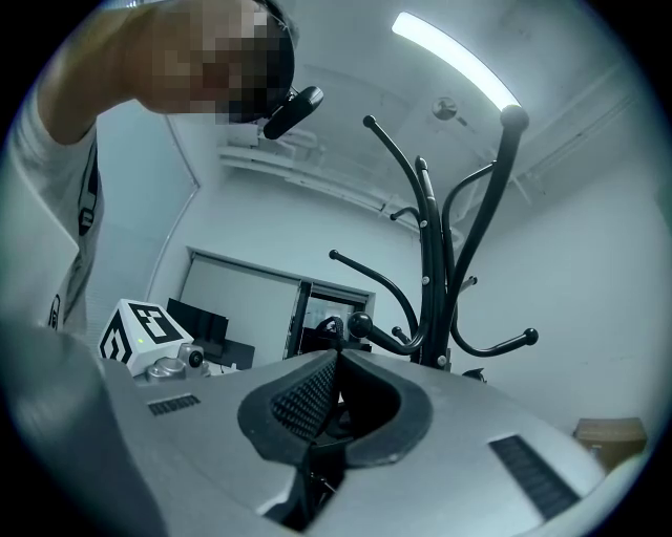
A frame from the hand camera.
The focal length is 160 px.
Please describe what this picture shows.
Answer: A fisheye view past the dark jaws of a gripper shows a black branching rack in a pale room, with a person wearing a head-mounted device leaning in at the upper left and a white block bearing black markers below.
Tell me the distance from the camera to the spot at pixel x=353, y=273. Measure in m. Round it.
Answer: 1.9 metres
I need the actual distance from the ball-tipped hook at x=361, y=325 to the spot at pixel x=216, y=273, not the on-screen one. Measure in m. Round it.
Answer: 2.0 metres
I want to know how far the spot at pixel x=216, y=273 is from the camera. Measure in m. Round it.
Answer: 1.5 metres
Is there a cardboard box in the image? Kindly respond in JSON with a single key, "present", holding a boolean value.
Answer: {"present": true}
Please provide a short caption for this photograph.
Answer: Fisheye gripper view of a black coat rack
